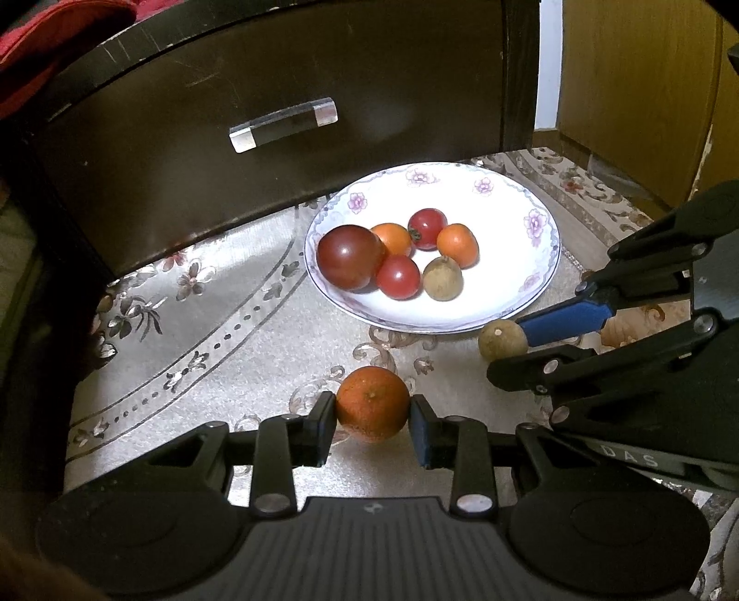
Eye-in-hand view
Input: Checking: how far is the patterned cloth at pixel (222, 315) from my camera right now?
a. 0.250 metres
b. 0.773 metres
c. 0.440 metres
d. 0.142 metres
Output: a.
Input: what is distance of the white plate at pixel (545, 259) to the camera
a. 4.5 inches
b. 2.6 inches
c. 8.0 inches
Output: c.
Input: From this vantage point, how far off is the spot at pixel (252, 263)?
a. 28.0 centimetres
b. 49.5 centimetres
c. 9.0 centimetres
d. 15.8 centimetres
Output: a.
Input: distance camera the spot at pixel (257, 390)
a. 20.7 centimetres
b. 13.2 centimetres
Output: a.
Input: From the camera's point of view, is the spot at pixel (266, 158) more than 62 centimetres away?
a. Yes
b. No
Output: b.
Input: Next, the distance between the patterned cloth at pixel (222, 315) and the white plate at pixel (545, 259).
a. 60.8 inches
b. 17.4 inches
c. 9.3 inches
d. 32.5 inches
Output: c.
